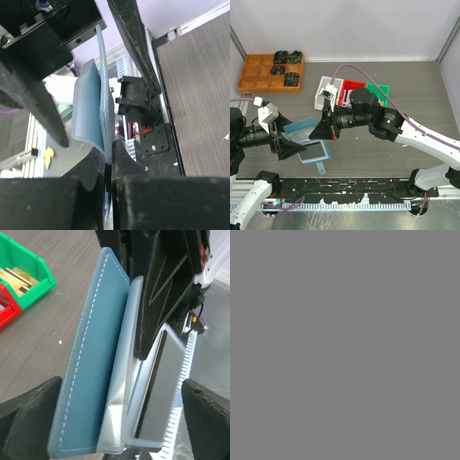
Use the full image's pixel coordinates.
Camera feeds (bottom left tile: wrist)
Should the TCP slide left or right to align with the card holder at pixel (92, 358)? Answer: Left.
